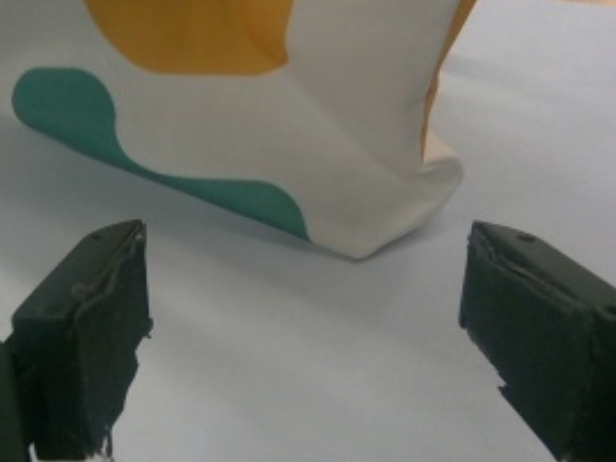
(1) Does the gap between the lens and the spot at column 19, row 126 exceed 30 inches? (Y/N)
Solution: N
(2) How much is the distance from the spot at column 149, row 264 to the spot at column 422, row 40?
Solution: 14.8 centimeters
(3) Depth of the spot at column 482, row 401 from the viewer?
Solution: 17.8 centimeters
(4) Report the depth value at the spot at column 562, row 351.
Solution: 7.6 centimeters
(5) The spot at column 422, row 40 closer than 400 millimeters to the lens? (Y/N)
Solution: Y
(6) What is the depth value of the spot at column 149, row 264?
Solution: 22.6 centimeters
